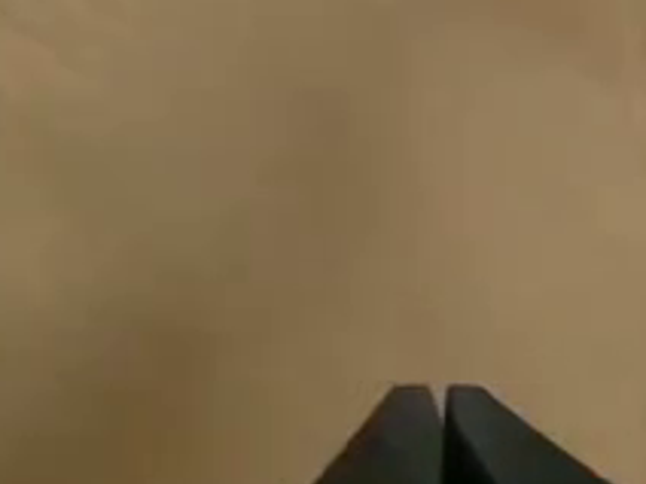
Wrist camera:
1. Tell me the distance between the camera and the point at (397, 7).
0.200 meters
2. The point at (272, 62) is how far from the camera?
0.189 meters
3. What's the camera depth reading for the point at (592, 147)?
0.195 meters
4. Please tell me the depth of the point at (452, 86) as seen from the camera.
0.195 meters
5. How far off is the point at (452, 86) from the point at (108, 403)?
0.090 meters
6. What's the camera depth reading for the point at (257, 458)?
0.156 meters
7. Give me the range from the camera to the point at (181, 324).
0.163 meters
